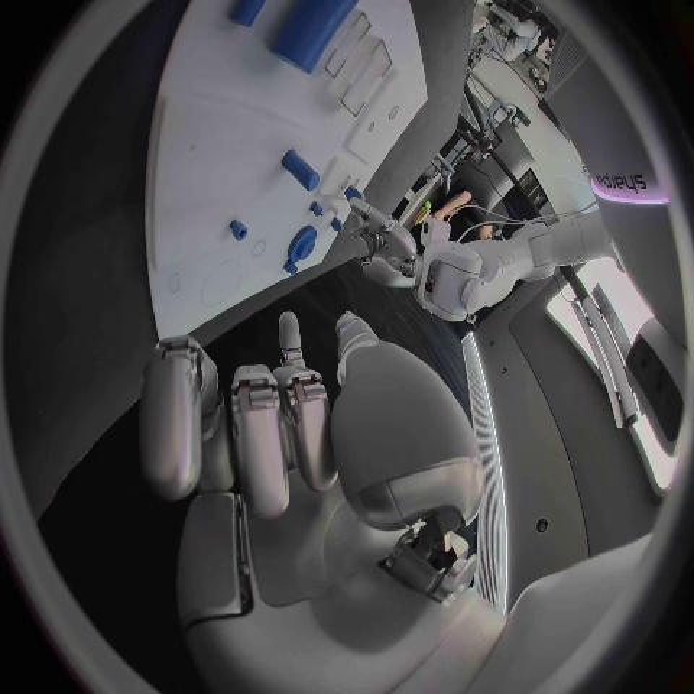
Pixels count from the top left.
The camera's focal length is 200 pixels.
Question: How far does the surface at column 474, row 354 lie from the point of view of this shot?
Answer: 227.0 cm

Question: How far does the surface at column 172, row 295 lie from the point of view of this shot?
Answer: 15.0 cm

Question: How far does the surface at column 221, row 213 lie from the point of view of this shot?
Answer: 13.2 cm

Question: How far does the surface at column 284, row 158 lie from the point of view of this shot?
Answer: 14.4 cm

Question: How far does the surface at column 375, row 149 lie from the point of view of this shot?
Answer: 26.0 cm

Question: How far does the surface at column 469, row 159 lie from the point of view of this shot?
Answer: 108.0 cm

